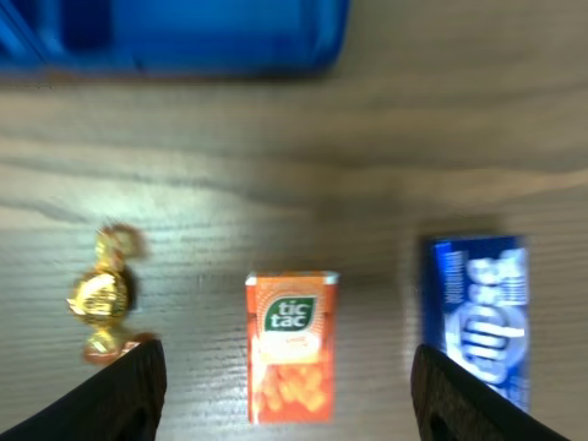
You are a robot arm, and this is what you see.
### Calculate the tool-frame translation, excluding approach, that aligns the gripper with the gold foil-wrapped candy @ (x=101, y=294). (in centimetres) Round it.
Left: 8 centimetres / down: 3 centimetres.

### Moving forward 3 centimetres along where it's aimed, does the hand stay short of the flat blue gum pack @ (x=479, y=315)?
Yes.

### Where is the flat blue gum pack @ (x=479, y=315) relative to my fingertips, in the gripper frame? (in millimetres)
Right: 80 millimetres / down: 36 millimetres / forward: 67 millimetres.

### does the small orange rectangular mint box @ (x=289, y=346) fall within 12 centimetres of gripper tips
Yes.

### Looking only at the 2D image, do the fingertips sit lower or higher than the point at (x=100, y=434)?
Higher.

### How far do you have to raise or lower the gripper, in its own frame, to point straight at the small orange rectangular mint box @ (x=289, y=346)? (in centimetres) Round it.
Down: 5 centimetres.

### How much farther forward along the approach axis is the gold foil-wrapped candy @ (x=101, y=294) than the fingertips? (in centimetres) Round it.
6 centimetres.

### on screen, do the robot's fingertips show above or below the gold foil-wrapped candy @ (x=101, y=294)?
Below.

